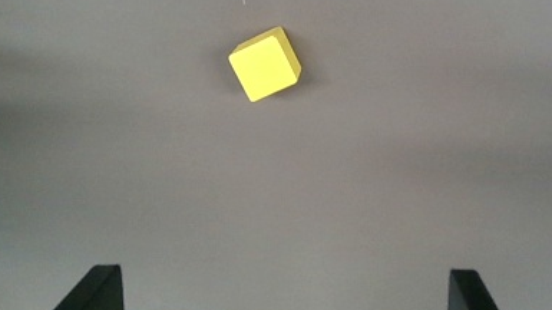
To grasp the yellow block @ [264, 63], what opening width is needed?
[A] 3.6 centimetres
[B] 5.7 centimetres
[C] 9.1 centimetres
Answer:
B
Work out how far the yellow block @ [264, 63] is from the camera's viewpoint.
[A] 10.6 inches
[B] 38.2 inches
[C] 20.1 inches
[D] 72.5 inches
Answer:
C
